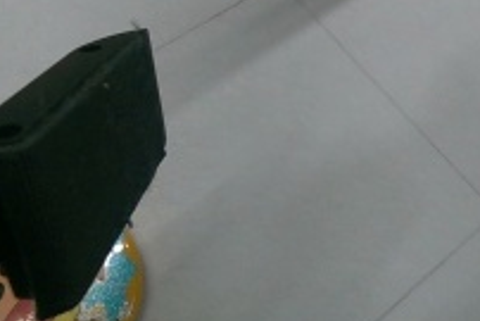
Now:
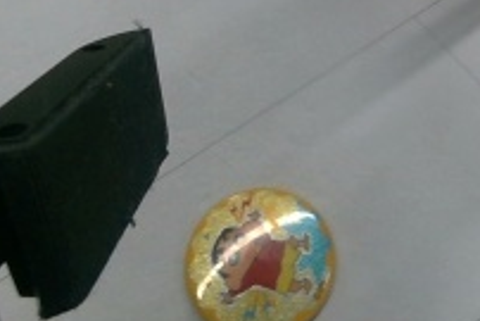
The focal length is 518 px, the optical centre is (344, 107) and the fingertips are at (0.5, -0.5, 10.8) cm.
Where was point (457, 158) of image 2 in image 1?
[320, 153]
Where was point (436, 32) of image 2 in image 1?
out of view
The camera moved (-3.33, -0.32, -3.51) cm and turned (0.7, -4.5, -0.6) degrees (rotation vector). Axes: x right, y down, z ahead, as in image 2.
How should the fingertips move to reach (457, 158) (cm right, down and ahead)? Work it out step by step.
In image 1: (320, 153)
Lens distortion: small
Corrected for the turn = (320, 153) rotated by (-0.7, 4.5, 0.6) degrees = (360, 159)
Shift in x = 360 - 457 = -97 px
Pixels from centre = 360 - 344 = 16 px
Depth = (focal length * move right - pixels from centre * move ahead) / shift = (518 * (-3.33) - 16 * (-3.51)) / (-97) = (-1724.94 - (-56.16)) / (-97) = -1668.78 / (-97) = 17.2 cm
Right of the camera = (x - centre x) * depth / focal length = (457 - 344) * 17.2 / 518 = 3.8 cm
Down from the camera = (y - centre y) * depth / focal length = (158 - 107) * 17.2 / 518 = 1.7 cm
Offset = (right, down, depth) - fingertips = (3.8, 1.7, 17.2) - (0.5, -0.5, 10.8) = (3.3, 2.2, 6.4) cm
If I closed now, would that point be between the fingertips? no
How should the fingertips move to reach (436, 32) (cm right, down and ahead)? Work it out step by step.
In image 1: out of view, so can't triangulate
Depth ≈ 19.3 cm
Right of the camera = (x - centre x) * depth / focal length = (436 - 344) * 19.3 / 518 = 3.4 cm
Down from the camera = (y - centre y) * depth / focal length = (32 - 107) * 19.3 / 518 = -2.8 cm
Offset = (right, down, depth) - fingertips = (3.4, -2.8, 19.3) - (0.5, -0.5, 10.8) = (2.9, -2.3, 8.5) cm
If I closed now, would that point be between the fingertips? no
